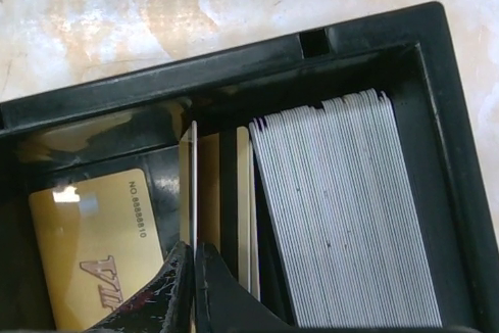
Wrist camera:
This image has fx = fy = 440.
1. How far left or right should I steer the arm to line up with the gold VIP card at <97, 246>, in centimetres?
4.5 centimeters left
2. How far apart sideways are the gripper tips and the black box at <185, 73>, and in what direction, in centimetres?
0.2 centimeters left
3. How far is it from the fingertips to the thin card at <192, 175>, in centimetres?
roughly 2.7 centimeters
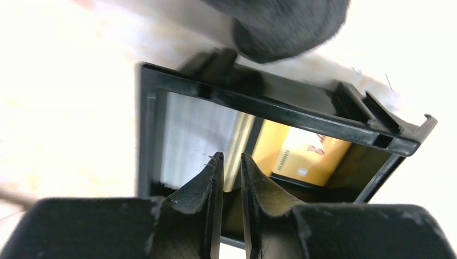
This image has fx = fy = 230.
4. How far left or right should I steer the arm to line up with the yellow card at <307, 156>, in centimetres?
6.8 centimeters right
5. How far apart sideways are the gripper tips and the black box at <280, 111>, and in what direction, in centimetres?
2.3 centimeters right
